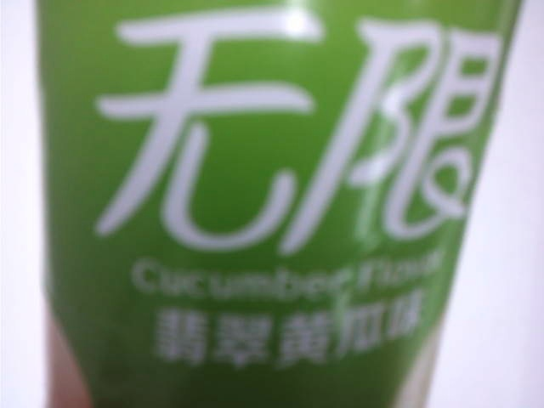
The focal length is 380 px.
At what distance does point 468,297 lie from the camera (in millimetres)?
234

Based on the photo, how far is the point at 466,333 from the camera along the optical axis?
0.766ft

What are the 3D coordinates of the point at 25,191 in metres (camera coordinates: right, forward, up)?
(-0.146, 0.222, 0.008)

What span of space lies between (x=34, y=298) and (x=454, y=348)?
0.248 metres

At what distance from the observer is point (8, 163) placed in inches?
8.73

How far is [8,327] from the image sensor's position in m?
0.222

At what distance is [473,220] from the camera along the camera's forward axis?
0.233m

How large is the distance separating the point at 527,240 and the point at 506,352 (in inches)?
2.71

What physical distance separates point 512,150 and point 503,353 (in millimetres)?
123

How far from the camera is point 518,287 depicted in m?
0.235

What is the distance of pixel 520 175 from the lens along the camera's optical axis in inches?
9.27

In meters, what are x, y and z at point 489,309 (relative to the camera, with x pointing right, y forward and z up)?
(0.127, 0.234, -0.063)

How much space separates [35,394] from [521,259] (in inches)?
11.73

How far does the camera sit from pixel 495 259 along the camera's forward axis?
0.769 ft

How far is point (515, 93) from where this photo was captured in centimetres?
23.5

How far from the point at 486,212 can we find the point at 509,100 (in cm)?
6.9

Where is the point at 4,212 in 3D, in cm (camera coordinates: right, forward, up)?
(-15.7, 22.2, -0.4)

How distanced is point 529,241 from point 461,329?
0.223 ft
